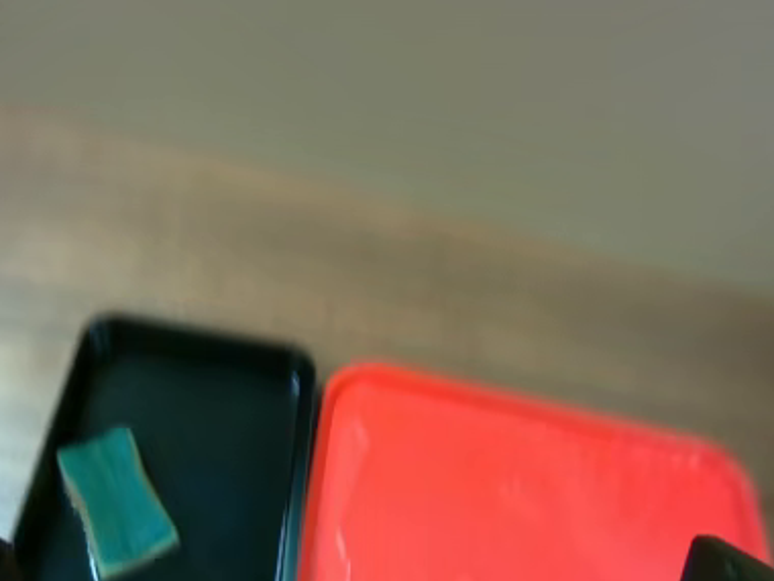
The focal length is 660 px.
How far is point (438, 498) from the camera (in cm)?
53.8
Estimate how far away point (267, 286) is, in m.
0.62
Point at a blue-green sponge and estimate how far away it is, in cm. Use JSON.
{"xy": [117, 506], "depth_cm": 45.0}
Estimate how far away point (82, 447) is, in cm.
46.6
